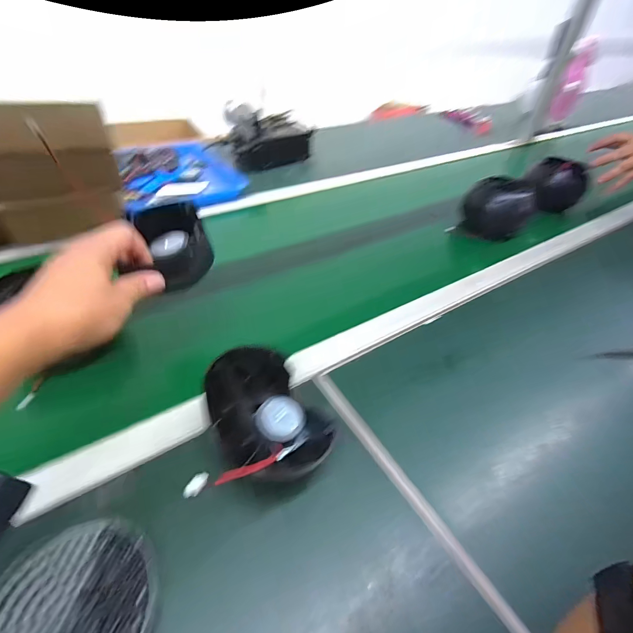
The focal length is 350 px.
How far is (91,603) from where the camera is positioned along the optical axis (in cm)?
25.1

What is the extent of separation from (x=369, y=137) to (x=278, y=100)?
0.871 metres

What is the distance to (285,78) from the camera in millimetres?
2241

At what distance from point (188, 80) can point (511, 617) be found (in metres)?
2.515

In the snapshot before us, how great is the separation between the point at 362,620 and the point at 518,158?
50.53 inches

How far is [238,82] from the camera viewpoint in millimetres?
2144

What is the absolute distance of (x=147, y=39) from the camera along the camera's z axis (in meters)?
1.850

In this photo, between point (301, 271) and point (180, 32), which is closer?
point (301, 271)

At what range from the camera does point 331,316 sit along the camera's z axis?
3.677ft

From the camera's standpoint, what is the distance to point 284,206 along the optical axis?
1.046 m

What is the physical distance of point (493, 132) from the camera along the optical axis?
1.207m

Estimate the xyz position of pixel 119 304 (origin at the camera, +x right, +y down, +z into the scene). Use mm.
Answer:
(-155, -9, 275)

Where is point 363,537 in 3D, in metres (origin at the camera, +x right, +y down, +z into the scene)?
(0.065, 0.304, 0.482)

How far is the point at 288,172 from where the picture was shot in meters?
0.891

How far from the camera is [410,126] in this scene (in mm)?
1525

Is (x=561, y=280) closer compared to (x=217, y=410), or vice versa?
(x=217, y=410)

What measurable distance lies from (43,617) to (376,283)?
910mm

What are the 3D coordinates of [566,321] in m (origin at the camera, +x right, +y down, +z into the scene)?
(0.724, 0.016, 1.010)

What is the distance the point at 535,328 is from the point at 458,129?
818 mm

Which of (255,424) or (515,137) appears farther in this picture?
(515,137)

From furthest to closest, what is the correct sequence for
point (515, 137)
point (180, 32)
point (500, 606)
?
point (180, 32) > point (515, 137) > point (500, 606)

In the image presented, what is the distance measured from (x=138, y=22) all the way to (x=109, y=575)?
2528mm

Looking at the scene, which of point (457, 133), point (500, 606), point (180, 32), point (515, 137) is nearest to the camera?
point (500, 606)
